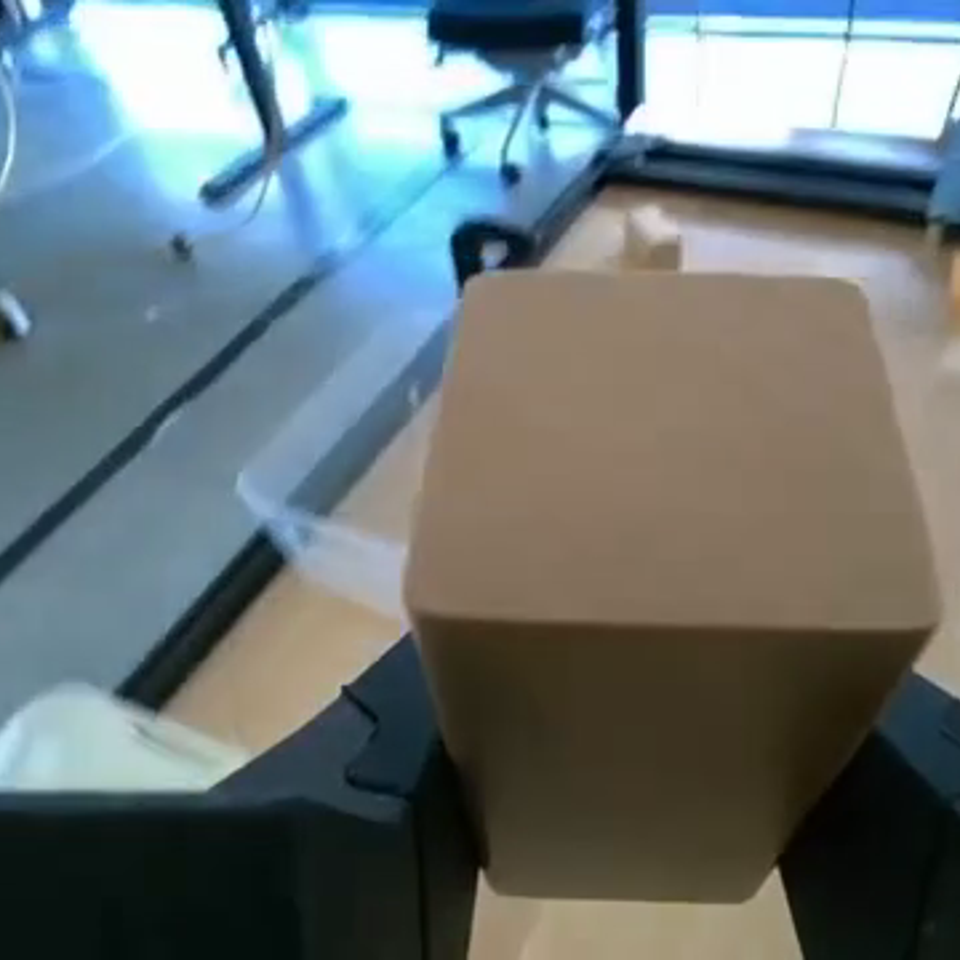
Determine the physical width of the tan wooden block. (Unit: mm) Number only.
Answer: 31
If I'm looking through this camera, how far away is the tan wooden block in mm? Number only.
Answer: 52
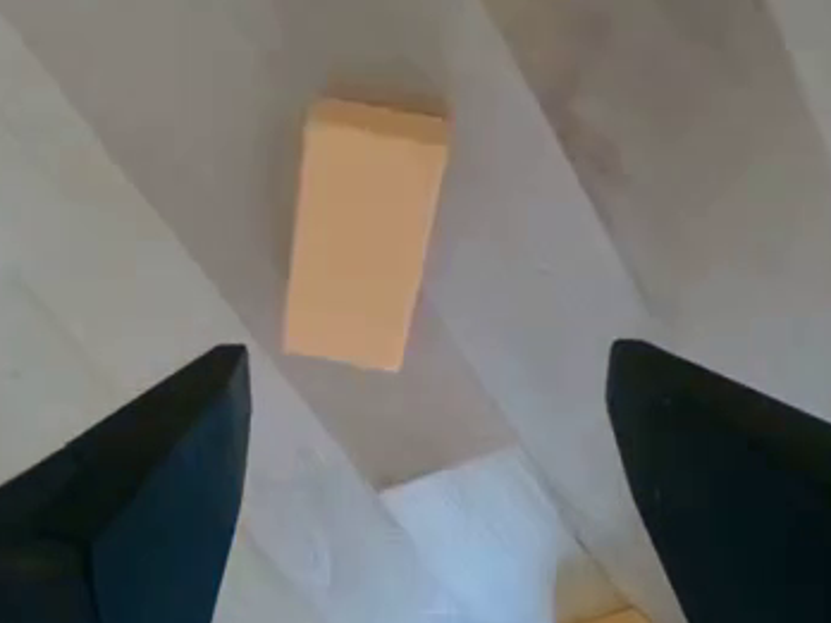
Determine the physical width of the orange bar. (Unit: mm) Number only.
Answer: 29
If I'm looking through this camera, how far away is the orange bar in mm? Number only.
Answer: 168
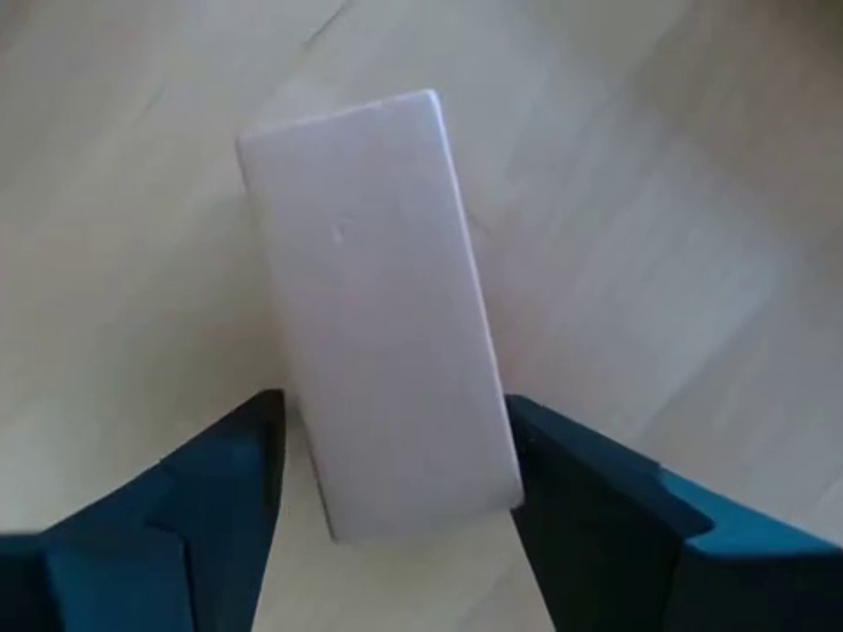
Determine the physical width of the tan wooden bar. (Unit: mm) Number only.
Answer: 28
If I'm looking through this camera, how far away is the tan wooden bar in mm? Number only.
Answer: 78
